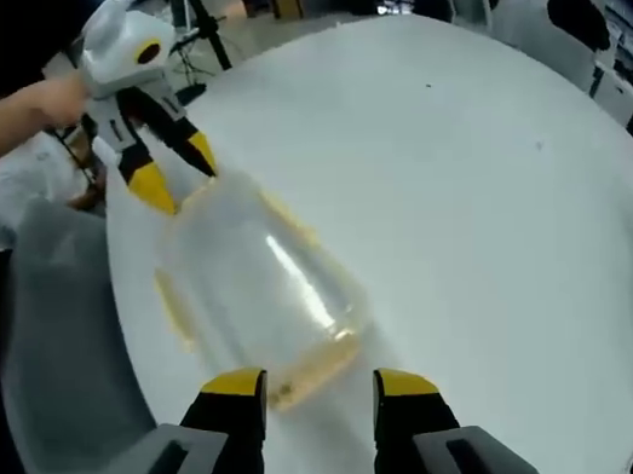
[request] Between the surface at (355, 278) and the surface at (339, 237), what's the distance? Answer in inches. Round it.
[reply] 2 inches.
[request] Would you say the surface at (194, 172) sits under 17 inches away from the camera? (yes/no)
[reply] Yes.
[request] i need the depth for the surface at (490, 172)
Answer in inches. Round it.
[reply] 10 inches.
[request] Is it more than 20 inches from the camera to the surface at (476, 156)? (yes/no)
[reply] No.
